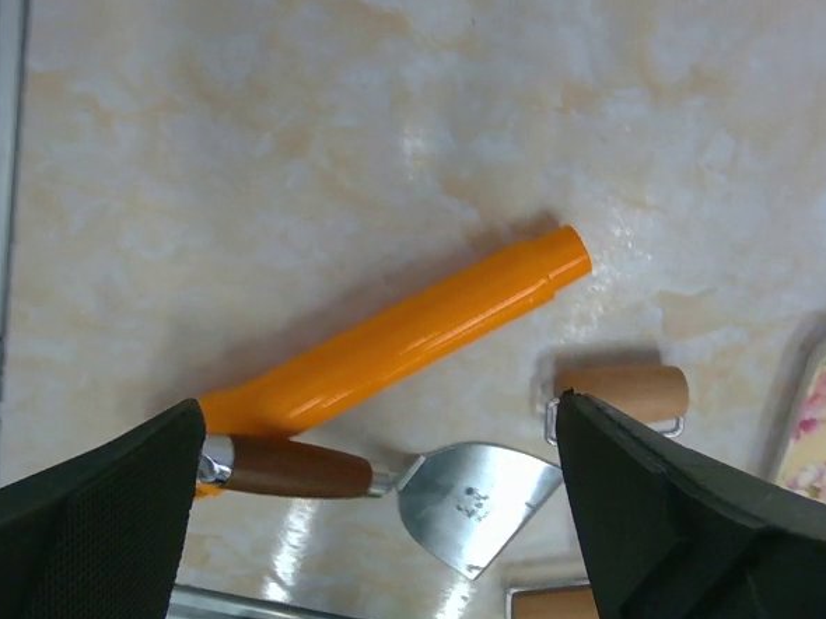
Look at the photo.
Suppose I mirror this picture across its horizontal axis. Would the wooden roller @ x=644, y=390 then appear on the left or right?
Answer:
right
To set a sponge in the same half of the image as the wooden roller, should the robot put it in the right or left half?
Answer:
right
